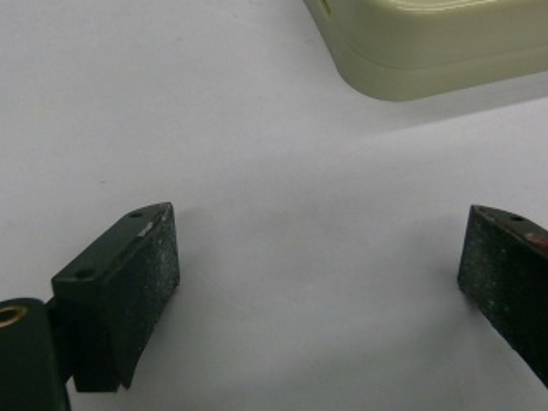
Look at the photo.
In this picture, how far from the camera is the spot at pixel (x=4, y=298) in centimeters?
10.3 cm

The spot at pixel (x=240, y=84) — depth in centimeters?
13.6 cm

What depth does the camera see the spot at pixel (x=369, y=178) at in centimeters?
11.6 cm

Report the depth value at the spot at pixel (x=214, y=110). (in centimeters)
13.1 cm

